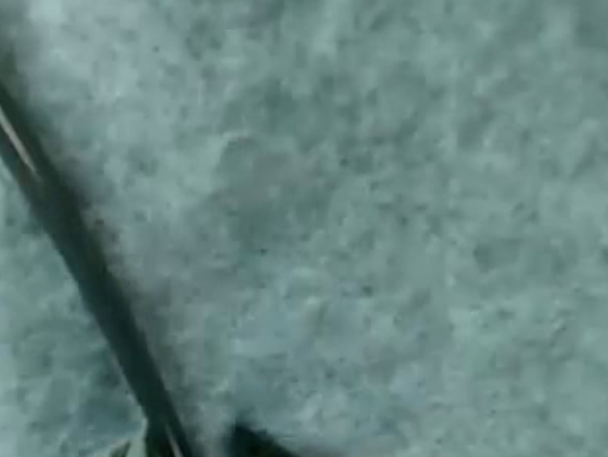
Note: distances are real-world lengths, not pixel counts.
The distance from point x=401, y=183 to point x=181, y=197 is 31 millimetres.
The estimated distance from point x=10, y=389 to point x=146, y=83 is 50 millimetres.
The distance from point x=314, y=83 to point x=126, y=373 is 51 millimetres.
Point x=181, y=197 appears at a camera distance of 124 millimetres.
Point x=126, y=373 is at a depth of 132 millimetres.
